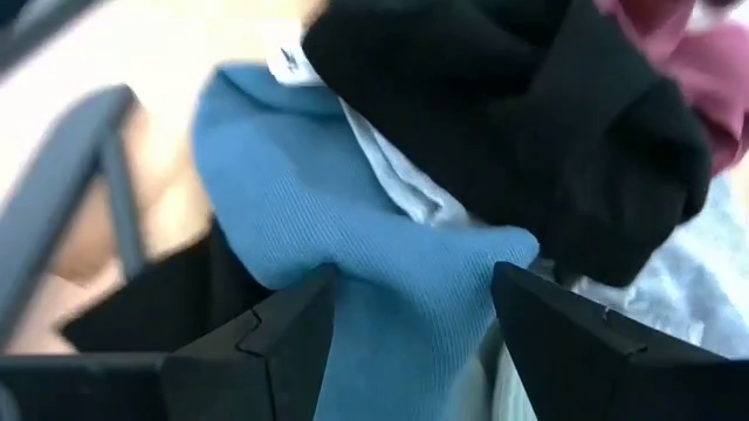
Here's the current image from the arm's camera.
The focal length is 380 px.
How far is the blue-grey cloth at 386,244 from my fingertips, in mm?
Around 12 millimeters
